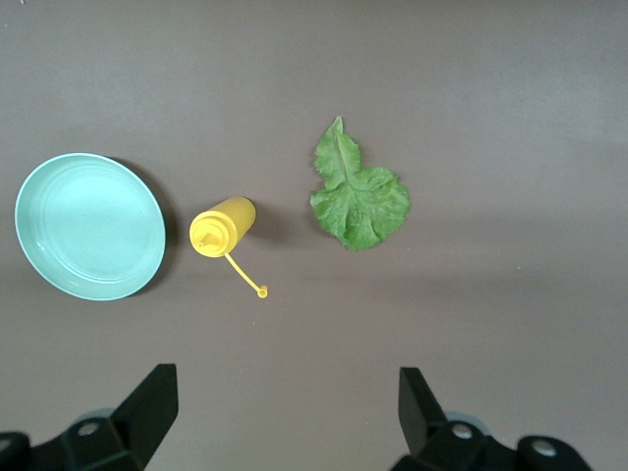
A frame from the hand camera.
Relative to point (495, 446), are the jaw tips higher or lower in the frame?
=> Higher.
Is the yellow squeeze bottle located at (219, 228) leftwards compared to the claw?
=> Yes.
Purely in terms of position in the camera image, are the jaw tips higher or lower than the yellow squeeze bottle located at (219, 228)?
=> Lower.
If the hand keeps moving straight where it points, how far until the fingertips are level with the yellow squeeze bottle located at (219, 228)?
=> 208 millimeters.
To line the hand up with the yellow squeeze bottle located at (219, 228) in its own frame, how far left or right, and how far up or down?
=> Left: 80 millimeters / up: 45 millimeters.
